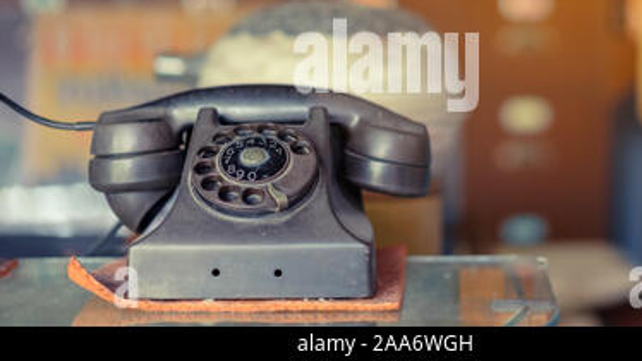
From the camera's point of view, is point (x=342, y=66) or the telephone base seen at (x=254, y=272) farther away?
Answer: Point (x=342, y=66)
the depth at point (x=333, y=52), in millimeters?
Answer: 1086 mm
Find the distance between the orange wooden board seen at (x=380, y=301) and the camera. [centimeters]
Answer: 93.7 cm
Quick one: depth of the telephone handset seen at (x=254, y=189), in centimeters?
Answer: 99.4 cm
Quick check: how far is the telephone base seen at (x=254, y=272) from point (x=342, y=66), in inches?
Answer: 8.3 in
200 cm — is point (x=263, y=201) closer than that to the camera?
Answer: Yes
